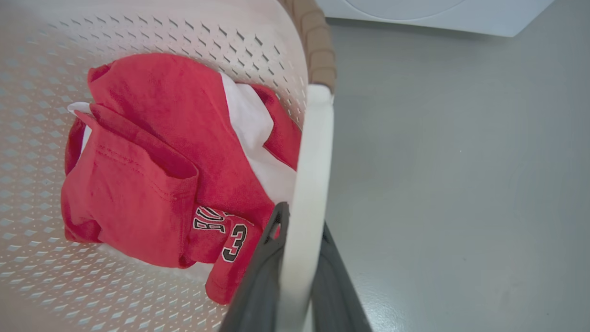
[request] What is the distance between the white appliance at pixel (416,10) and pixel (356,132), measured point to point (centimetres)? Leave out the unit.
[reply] 12.0
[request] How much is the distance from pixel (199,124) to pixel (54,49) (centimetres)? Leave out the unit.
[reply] 13.2
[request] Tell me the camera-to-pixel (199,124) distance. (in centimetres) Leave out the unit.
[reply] 17.7
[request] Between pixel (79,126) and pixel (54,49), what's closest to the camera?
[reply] pixel (54,49)
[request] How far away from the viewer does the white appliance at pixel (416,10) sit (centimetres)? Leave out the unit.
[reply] 22.0
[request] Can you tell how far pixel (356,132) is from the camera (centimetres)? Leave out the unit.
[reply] 23.0
